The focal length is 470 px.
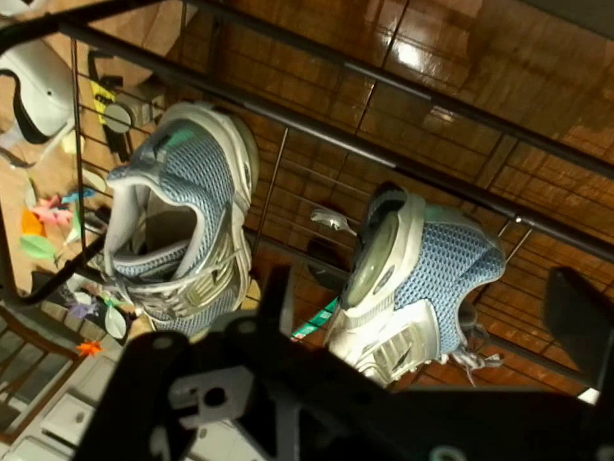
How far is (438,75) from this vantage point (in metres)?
0.64

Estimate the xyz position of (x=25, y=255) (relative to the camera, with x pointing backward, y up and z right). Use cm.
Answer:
(-114.3, -6.0, -66.5)

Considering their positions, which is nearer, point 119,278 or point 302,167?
point 119,278

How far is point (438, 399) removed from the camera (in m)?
0.09

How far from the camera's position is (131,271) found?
356mm

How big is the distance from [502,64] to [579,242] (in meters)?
0.35

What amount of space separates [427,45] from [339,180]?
23.7 centimetres

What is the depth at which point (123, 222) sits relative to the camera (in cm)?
36.3

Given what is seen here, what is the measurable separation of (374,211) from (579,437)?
264 millimetres

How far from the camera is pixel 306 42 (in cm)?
51.5

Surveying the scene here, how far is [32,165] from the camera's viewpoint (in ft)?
2.88

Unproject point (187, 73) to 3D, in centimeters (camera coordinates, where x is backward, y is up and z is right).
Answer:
(-37.1, 12.2, -9.3)

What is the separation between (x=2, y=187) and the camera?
102.6 centimetres

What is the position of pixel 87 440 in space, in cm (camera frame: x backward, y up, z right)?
(-8.2, -3.6, -3.7)

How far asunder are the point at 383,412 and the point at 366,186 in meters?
0.68

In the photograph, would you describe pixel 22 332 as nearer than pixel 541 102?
No

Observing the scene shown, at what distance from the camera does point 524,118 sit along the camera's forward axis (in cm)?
63.0

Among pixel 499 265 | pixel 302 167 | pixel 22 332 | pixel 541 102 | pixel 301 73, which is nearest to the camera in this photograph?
pixel 499 265

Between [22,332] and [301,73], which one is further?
[22,332]

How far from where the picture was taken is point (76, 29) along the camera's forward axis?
0.38 m

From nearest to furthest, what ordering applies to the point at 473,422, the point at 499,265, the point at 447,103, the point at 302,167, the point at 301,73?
the point at 473,422 < the point at 499,265 < the point at 447,103 < the point at 301,73 < the point at 302,167

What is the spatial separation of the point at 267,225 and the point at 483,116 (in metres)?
0.48

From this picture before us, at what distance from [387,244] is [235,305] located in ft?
0.69
